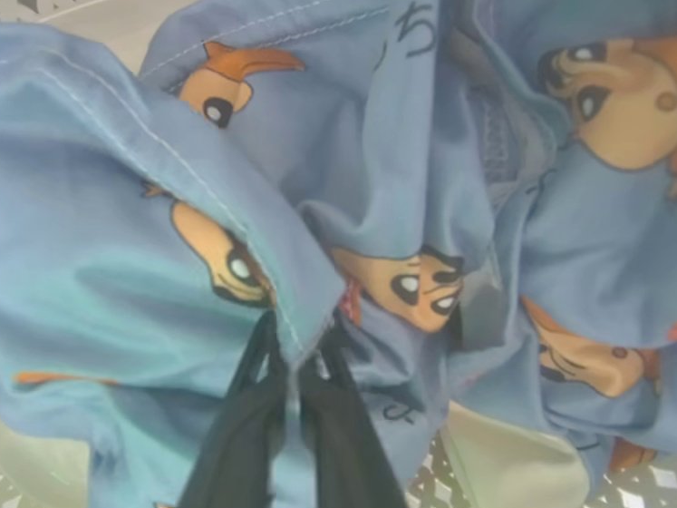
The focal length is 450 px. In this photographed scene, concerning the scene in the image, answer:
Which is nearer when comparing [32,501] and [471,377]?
[471,377]

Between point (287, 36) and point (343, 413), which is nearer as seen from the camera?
point (343, 413)

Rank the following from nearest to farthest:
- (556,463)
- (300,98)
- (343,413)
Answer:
(343,413), (300,98), (556,463)

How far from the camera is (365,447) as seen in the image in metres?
0.065

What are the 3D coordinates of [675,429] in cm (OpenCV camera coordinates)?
(7.1, 3.7, 9.9)

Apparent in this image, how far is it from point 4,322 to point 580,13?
121mm

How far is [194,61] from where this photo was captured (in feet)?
0.303

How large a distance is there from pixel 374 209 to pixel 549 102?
0.117ft

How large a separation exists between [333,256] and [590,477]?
106 millimetres

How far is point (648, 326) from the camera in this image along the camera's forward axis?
0.263 ft

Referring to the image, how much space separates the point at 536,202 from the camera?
0.084 metres

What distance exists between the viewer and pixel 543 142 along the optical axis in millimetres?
84

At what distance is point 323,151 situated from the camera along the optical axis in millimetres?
94

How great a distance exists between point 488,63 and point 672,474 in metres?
0.131

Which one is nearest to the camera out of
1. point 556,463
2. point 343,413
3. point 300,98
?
point 343,413

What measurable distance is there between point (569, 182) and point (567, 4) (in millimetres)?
30

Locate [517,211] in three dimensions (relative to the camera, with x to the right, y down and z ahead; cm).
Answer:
(3.2, -0.8, 8.4)

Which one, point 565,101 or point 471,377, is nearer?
point 565,101

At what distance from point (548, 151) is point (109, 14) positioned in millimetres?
128

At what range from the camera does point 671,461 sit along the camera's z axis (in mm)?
139

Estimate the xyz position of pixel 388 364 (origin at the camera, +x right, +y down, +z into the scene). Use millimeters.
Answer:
(10, 23, 96)

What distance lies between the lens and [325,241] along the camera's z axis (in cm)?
8.7

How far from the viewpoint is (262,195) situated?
0.263ft
